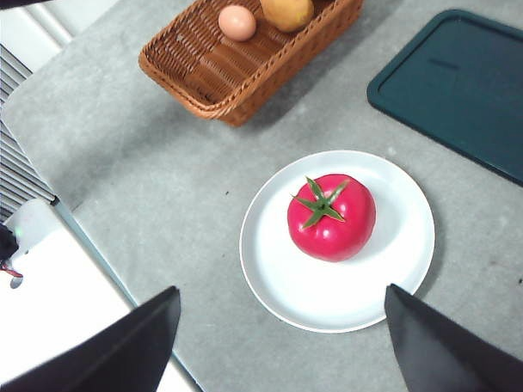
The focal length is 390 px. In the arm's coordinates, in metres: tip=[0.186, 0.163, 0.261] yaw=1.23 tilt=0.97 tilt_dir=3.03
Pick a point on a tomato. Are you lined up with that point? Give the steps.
Tomato: pixel (331, 214)
Spot straight below the gripper: (374, 389)
Error right in the image: about -0.012 m
Error up in the image: about 0.126 m
Image right, in the arm's axes = (cos(yaw), sin(yaw)) = (cos(1.23), sin(1.23)) = (0.334, 0.942)
Image up, in the arm's axes = (-sin(yaw), cos(yaw)) = (-0.942, 0.334)
Move = error right * image right + error up * image up = -0.012 * (0.334, 0.942) + 0.126 * (-0.942, 0.334) = (-0.123, 0.031) m
New position = tip + move = (0.186, 0.163) + (-0.123, 0.031) = (0.063, 0.194) m
Distance to move = sqrt((-0.123)^2 + 0.031^2) = 0.127 m
Lined up (within 0.02 m)? 0.127 >= 0.02, so no
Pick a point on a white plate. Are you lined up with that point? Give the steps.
White plate: pixel (316, 295)
Spot straight below the gripper: (374, 389)
Error right in the image: about -0.043 m
Error up in the image: about 0.079 m
Image right, in the arm's axes = (cos(yaw), sin(yaw)) = (cos(1.23), sin(1.23)) = (0.334, 0.942)
Image up, in the arm's axes = (-sin(yaw), cos(yaw)) = (-0.942, 0.334)
Move = error right * image right + error up * image up = -0.043 * (0.334, 0.942) + 0.079 * (-0.942, 0.334) = (-0.089, -0.014) m
New position = tip + move = (0.186, 0.163) + (-0.089, -0.014) = (0.097, 0.149) m
Distance to move = sqrt((-0.089)^2 + (-0.014)^2) = 0.090 m
Lined up (within 0.02 m)? 0.090 >= 0.02, so no
